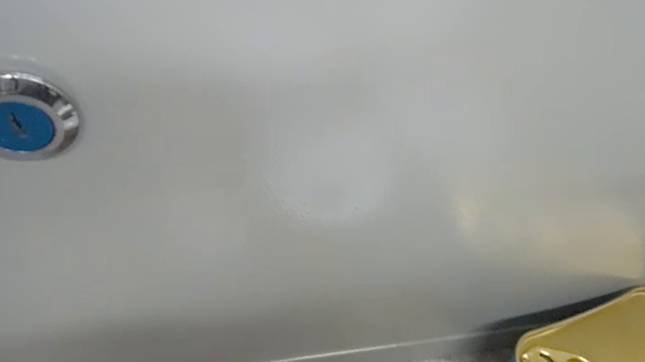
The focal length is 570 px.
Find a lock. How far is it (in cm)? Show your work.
Position in the image: (15, 114)
Endpoints: (15, 71), (20, 159)
Size in pixels = sqrt((20 - 15)^2 + (159 - 71)^2) = 88 px
True size: about 2.2 cm
Depth = focal length * true size / size in pixels = 570 * 2.2 / 88 = 14.2 cm
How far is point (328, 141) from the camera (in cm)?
16.2
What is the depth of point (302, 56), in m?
0.139
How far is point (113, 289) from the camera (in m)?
0.198
